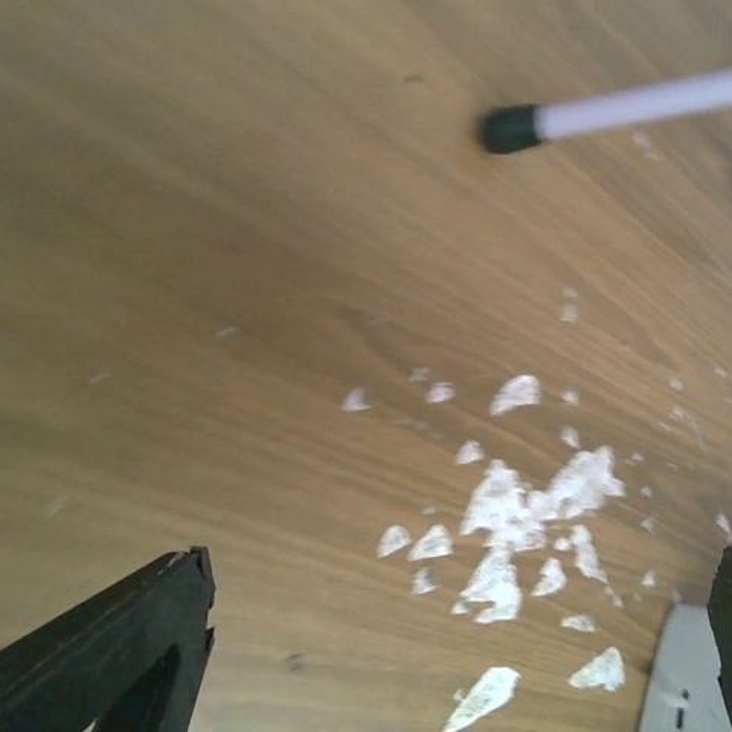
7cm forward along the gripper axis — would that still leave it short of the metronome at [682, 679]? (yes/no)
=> yes
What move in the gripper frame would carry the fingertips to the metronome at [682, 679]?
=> 10.3cm right / 17.0cm down / 11.2cm forward
